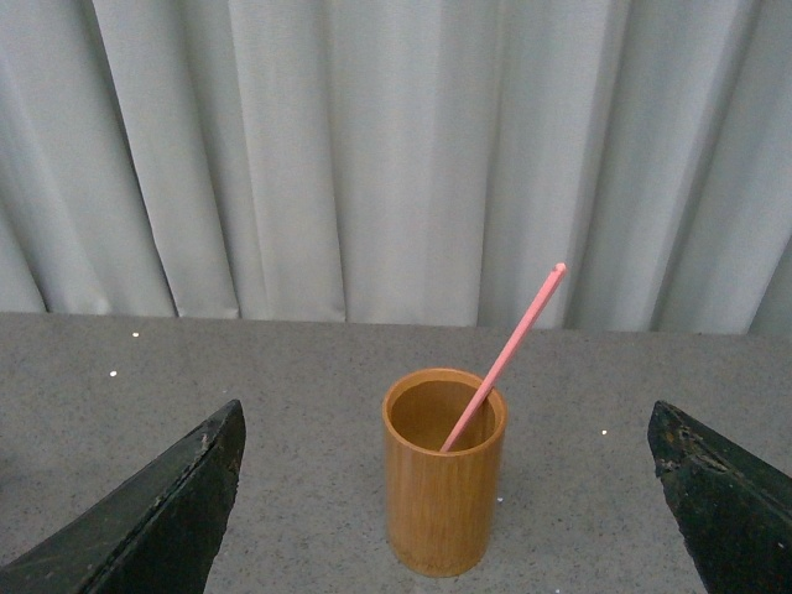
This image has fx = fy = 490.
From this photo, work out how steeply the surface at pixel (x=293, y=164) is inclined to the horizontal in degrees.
88
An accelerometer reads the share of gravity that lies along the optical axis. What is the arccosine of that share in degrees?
59
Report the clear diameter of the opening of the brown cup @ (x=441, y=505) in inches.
2.7
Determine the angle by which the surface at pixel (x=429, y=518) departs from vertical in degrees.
0
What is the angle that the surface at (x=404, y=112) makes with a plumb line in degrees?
0
